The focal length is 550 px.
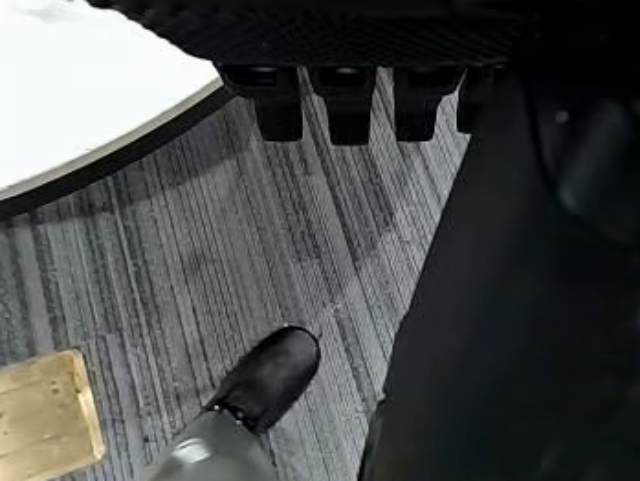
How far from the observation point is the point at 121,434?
1.989 feet

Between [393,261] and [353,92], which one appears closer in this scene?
[353,92]

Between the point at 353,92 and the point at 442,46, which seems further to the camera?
the point at 353,92

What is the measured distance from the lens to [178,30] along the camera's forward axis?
0.074 metres

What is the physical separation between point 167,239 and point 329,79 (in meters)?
0.564

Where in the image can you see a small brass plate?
(32, 421)

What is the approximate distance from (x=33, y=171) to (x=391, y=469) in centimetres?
26.1

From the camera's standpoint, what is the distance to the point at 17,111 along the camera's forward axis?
11.41 inches

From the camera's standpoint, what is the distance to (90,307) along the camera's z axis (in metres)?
0.634

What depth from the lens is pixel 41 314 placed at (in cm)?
63.0

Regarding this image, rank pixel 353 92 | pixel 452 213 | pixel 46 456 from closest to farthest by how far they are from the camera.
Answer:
1. pixel 452 213
2. pixel 353 92
3. pixel 46 456

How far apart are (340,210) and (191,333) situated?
21.5 centimetres

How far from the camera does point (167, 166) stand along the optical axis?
676 mm

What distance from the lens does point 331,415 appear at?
2.022 feet

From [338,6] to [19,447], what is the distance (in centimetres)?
64.8

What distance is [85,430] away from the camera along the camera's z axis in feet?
1.978

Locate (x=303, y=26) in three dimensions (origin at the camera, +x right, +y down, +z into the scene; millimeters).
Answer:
(-2, -27, 70)

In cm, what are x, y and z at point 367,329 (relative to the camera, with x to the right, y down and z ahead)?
(5.7, 10.3, 63.9)
